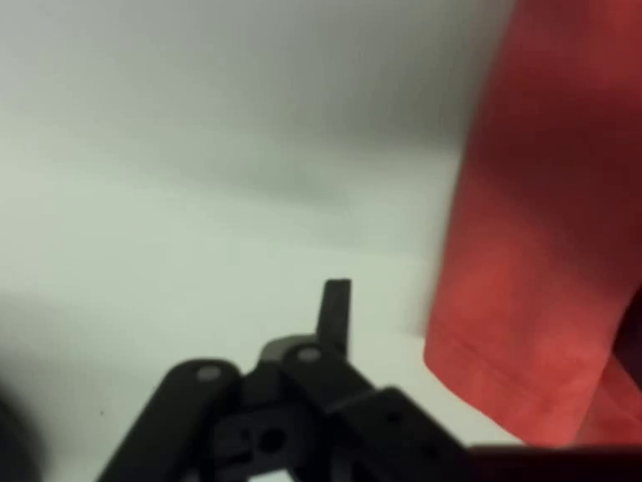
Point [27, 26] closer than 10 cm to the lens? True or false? false
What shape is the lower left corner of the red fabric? Slightly rounded
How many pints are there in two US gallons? 16 pints
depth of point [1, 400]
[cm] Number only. 24.4
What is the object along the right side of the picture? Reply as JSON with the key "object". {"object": "red cloth"}
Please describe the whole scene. A black gripper reaches in from the bottom of the picture over a pale, mostly bare surface. A piece of red fabric lies on the right, and soft shadows fall across the surface. The picture is somewhat blurry.
